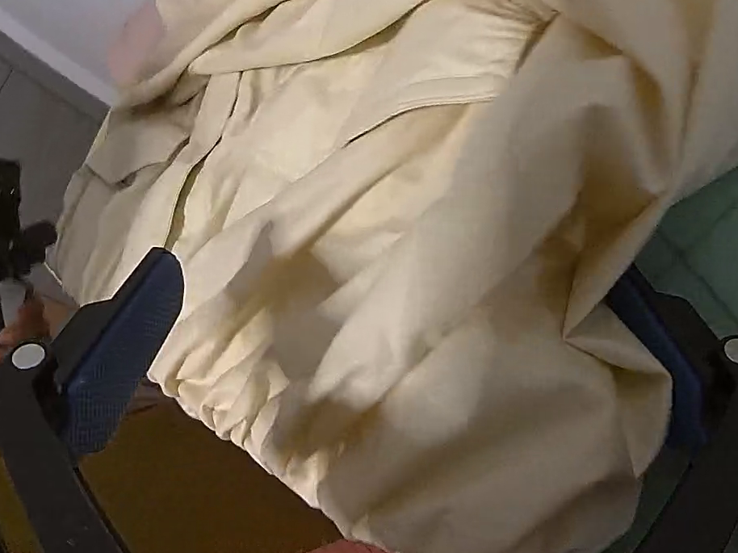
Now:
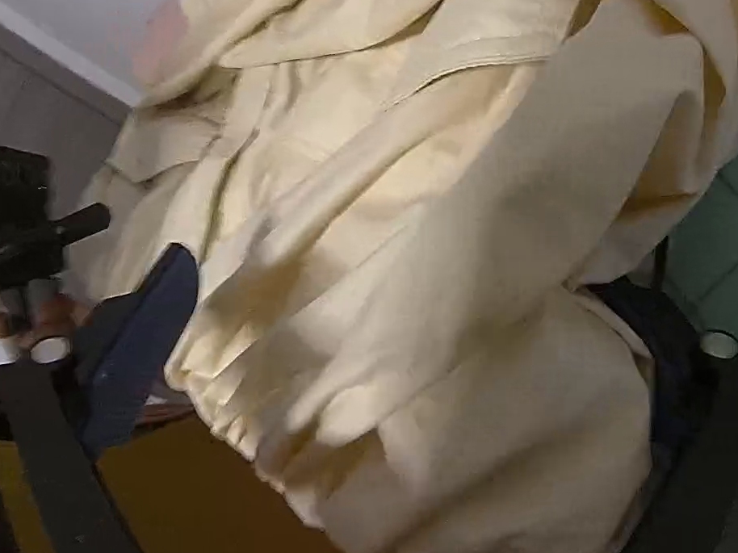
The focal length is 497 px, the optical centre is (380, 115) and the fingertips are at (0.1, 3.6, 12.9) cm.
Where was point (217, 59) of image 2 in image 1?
[189, 65]
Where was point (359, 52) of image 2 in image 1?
[316, 64]
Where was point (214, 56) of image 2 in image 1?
[186, 61]
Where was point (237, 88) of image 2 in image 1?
[206, 94]
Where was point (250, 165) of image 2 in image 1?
[212, 170]
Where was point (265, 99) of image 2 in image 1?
[231, 107]
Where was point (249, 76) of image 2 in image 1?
[217, 83]
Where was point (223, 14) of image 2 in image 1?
[197, 21]
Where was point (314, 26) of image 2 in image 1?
[276, 36]
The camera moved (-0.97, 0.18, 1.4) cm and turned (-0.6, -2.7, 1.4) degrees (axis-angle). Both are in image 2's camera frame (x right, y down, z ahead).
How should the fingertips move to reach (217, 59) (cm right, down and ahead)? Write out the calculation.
In image 1: (189, 65)
Lens distortion: small
Without the rotation = (189, 65) rotated by (0.6, 2.7, -1.4) degrees = (214, 65)
Shift in y = 65 - 59 = 6 px, too small to triangulate
Estimated depth ≈ 30.5 cm
Right of the camera ≈ -10.4 cm
Down from the camera ≈ -3.6 cm
From the fingertips = (right, down, depth) - fingertips = (-10.4, -3.6, 30.5) - (0.1, 3.6, 12.9) = (-10.5, -7.2, 17.6) cm
Would the fingertips close on that exact spot? no
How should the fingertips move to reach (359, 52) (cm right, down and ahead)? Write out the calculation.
In image 1: (316, 64)
Lens distortion: small
Without the rotation = (316, 64) rotated by (0.6, 2.7, -1.4) degrees = (338, 60)
Shift in x = 338 - 359 = -21 px
Pixels from centre = 338 - 380 = -42 px
Depth = (focal length · move right - pixels from centre · move ahead) / shift = (497 · (-0.97) - (-42) · 1.4) / (-21) = (-482.09 - (-58.8)) / (-21) = -423.29 / (-21) = 20.2 cm
Right of the camera = (x - centre x) · depth / focal length = (359 - 380) · 20.2 / 497 = -0.9 cm
Down from the camera = (y - centre y) · depth / focal length = (52 - 115) · 20.2 / 497 = -2.6 cm
From the fingertips = (right, down, depth) - fingertips = (-0.9, -2.6, 20.2) - (0.1, 3.6, 12.9) = (-1.0, -6.2, 7.3) cm
Would the fingertips close on that exact spot? no
